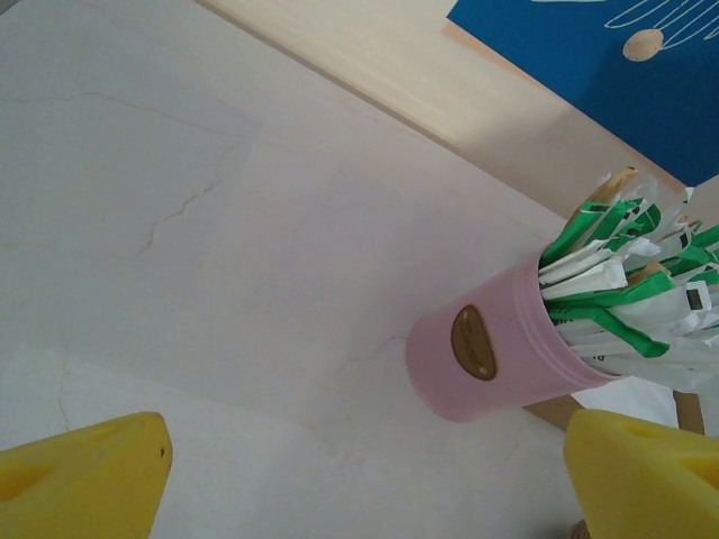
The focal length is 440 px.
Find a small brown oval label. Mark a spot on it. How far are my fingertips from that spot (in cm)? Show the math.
Where the fingertips would meet: pixel (367, 433), depth: about 9.4 cm
Small brown oval label: pixel (473, 350), depth: about 32.9 cm
Ahead = object depth - fingertip depth = 32.9 - 9.4 = 23.5 cm
Right of the fingertips: about 8.3 cm
Down from the fingertips: about 2.6 cm
Total distance = sqrt(ahead^2 + right^2 + down^2) = sqrt(23.5^2 + 8.3^2 + 2.6^2) = 25.1 cm
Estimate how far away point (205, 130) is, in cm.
40.6
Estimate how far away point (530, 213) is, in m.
0.61
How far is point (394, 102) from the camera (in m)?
0.56
